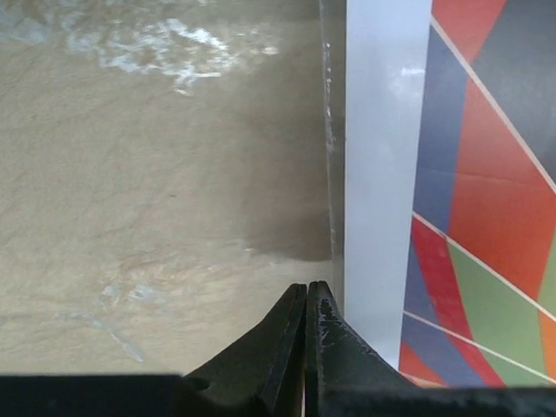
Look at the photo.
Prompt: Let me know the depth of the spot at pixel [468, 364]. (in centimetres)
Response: 16.0cm

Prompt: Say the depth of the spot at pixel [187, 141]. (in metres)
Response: 0.151m

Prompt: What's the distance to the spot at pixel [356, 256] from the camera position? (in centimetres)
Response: 14.4cm

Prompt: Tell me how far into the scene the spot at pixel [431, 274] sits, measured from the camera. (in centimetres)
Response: 14.6cm

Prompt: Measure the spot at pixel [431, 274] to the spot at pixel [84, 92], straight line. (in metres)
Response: 0.120m

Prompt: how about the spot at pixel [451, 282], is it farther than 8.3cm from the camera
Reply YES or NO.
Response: YES

